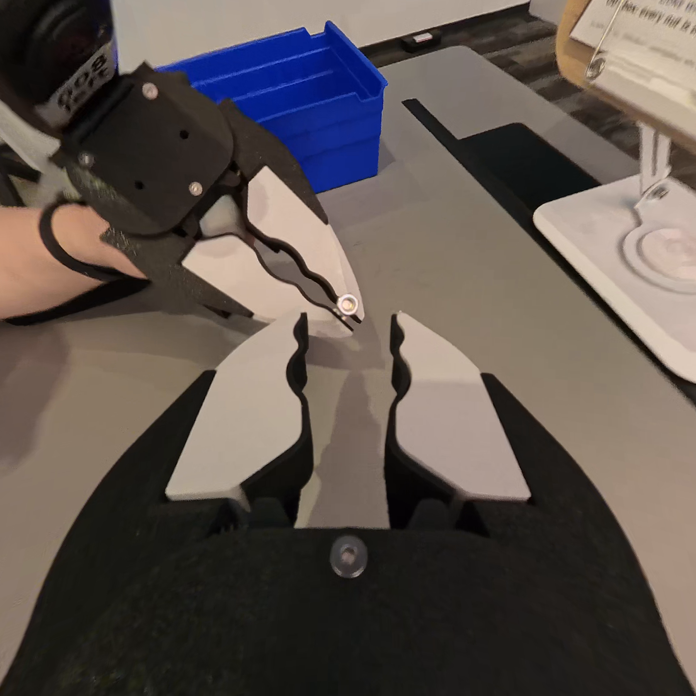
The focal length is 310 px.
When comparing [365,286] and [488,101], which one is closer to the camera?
[365,286]

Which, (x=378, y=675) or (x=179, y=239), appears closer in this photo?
(x=378, y=675)

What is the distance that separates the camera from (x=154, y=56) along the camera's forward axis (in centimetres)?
193.2

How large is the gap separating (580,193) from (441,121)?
0.225 m

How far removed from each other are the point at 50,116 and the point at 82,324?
0.957ft

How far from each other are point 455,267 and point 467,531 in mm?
292

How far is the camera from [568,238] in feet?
1.025

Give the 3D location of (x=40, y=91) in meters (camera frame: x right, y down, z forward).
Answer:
(-0.089, -0.075, 0.089)

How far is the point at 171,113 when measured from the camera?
13.4 cm

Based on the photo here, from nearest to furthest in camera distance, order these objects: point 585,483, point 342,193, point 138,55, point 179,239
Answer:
point 585,483, point 179,239, point 342,193, point 138,55

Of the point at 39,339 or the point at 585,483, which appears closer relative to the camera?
the point at 585,483

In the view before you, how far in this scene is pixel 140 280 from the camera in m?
0.339

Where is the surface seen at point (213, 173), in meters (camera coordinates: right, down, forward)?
(-0.062, -0.080, 0.141)

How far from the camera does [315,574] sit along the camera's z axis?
48mm

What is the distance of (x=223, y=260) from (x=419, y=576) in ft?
0.479

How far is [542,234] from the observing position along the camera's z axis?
0.326 m

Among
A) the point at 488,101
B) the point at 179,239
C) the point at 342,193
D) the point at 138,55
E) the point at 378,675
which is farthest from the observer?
the point at 138,55

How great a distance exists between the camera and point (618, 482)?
215 mm

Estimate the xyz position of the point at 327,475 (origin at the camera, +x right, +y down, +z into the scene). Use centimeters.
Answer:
(-1.5, 9.5, 23.7)

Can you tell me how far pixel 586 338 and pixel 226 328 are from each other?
33.0cm

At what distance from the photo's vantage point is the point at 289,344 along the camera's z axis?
10.4 centimetres

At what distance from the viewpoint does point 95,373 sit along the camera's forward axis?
0.985ft

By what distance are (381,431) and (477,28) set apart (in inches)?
136.51
